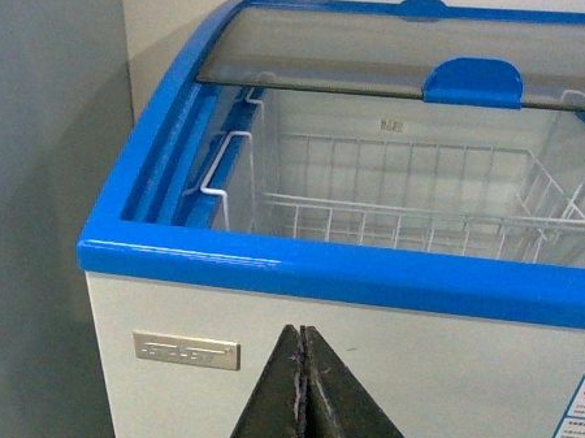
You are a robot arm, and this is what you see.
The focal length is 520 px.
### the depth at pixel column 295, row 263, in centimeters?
Roughly 29.0 centimeters.

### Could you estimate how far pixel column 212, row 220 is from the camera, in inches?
It's 15.4 inches away.

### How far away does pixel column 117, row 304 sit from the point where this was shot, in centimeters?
About 31.8 centimeters from the camera.

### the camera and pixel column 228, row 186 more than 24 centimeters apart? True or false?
True

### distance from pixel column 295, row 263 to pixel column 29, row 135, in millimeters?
Around 397 millimeters.

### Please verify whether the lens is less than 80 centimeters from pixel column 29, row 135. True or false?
True

